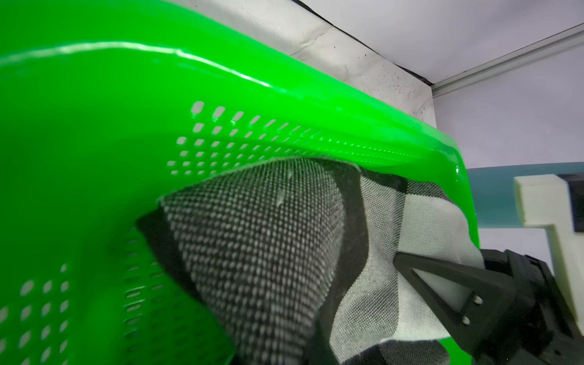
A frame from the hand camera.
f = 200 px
### Need depth of pixel (476, 33) from the camera. Give it in inches. Leave out the unit.
12.9

### Work out how far pixel (349, 160) is from the camera's viewpoint. Give it in inches. Leave out the unit.
6.4

### Find any basket wall. Give the pixel, then the depth in inches. Write "unknown" for anything that's not in the picture.
(95, 126), 2.3 inches

